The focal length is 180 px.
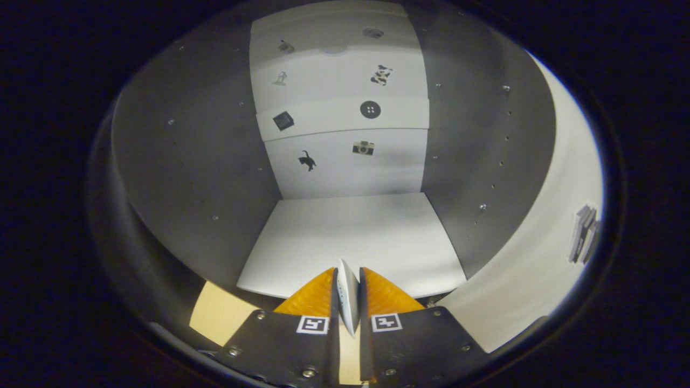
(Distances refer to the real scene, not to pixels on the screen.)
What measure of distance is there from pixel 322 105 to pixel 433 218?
0.34 metres

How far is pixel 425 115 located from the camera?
1.013ft

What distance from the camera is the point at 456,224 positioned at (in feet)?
0.82

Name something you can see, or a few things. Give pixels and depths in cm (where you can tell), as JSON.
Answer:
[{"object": "open cabinet", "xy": [188, 161]}, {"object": "cabinet door", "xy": [539, 243]}, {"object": "back wall", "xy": [345, 97], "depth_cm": 30.0}]

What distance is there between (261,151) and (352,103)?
23.2cm

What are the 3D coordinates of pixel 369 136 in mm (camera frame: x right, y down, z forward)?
(43, -158, 350)

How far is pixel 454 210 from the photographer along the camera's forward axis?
0.26 metres

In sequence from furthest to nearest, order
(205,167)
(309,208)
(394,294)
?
(309,208) > (205,167) > (394,294)

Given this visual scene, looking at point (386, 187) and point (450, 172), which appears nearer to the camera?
point (450, 172)

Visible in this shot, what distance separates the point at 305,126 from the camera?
1.114 feet

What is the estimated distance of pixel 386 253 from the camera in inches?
10.67

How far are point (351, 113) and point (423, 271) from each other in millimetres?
356

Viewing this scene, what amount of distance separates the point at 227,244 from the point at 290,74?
0.39 meters

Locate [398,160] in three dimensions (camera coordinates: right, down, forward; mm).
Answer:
(111, -106, 380)

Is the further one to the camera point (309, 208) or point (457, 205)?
point (309, 208)

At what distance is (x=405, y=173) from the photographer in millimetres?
398

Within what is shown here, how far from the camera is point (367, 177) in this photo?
0.41 metres

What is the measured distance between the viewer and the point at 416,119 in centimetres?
31.8
